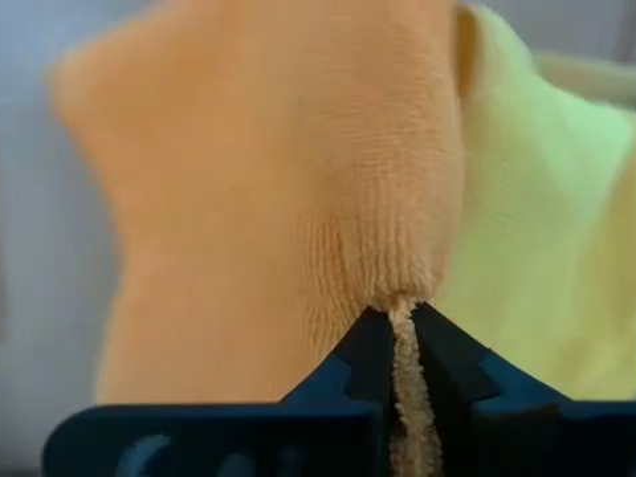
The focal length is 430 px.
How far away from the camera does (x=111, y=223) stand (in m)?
0.206

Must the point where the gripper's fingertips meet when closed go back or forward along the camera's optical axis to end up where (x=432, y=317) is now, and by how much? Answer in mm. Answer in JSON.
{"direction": "back", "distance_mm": 18}

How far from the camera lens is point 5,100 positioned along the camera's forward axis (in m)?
0.183

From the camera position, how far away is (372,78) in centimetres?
11.5

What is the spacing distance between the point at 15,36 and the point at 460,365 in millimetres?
203

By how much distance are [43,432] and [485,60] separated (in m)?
0.272

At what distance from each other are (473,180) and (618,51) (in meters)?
0.166

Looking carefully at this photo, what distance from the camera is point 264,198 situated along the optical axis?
136 millimetres

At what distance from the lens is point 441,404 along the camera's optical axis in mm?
68

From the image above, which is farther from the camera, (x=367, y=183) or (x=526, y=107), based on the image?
(x=526, y=107)

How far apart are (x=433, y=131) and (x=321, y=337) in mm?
61

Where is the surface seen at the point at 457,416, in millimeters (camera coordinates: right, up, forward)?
(21, -26, 61)

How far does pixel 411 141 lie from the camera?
0.108 metres

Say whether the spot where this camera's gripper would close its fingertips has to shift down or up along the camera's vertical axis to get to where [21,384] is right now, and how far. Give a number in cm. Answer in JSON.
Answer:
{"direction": "down", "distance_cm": 5.3}

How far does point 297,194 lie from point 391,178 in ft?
0.106

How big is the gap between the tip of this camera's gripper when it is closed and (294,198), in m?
0.046

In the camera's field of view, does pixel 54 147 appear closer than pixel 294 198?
No

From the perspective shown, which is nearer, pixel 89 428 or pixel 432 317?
pixel 89 428

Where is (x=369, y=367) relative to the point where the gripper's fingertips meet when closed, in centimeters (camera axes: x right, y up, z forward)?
(-1.1, -0.1, -4.0)

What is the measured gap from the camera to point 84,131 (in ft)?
0.561

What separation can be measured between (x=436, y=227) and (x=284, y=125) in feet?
0.192

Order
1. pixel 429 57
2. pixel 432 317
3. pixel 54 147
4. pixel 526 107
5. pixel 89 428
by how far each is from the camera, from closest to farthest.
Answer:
pixel 89 428 → pixel 432 317 → pixel 429 57 → pixel 526 107 → pixel 54 147

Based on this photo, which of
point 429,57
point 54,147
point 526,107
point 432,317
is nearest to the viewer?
point 432,317

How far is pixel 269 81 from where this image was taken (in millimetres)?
137

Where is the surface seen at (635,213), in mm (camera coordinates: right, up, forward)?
(131, 10, 166)

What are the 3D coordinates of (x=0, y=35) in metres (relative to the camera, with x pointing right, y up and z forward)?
(-0.121, 0.078, 0.176)

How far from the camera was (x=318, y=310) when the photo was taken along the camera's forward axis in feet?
0.379
